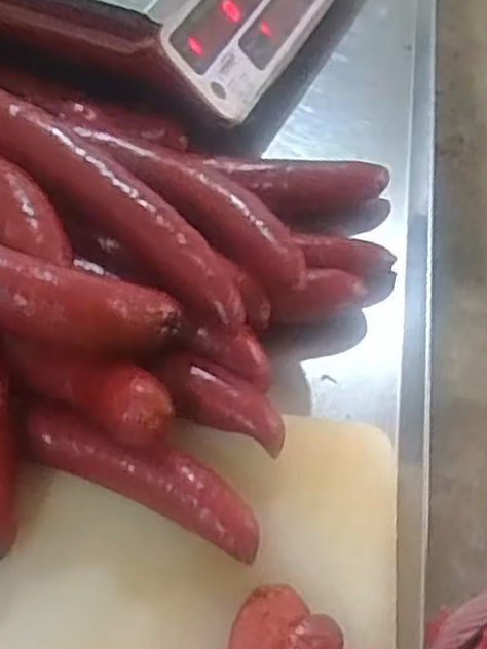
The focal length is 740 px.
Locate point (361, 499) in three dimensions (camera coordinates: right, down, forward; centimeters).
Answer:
(6.5, 9.8, 40.2)

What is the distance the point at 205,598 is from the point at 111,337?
140 mm

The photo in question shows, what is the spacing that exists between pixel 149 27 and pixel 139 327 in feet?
0.907

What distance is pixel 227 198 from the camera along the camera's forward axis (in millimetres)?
481

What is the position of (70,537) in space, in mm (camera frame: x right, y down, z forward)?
(-91, 112, 377)

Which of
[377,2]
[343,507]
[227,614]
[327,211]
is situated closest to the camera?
[227,614]

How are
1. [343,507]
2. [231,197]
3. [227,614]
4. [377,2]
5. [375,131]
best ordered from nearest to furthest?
1. [227,614]
2. [343,507]
3. [231,197]
4. [375,131]
5. [377,2]

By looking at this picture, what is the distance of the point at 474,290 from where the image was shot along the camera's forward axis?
1.588 m

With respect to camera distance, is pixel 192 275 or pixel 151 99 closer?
pixel 192 275

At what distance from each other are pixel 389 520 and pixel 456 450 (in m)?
1.040

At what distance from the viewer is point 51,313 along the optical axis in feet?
1.193

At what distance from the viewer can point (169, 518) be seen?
1.245 ft

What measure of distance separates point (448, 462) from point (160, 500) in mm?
1080

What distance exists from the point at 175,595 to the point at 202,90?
14.60 inches

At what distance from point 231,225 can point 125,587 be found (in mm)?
228

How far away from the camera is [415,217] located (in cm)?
56.7

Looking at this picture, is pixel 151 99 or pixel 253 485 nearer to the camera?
pixel 253 485

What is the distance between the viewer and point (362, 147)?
0.653 metres

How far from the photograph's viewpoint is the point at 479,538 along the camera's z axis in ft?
4.231

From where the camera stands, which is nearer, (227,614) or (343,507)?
(227,614)

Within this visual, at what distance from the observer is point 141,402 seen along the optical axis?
1.170ft

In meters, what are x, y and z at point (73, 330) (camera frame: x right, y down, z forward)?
(-0.085, 0.004, 0.369)

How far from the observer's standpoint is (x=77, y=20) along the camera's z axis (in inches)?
22.95
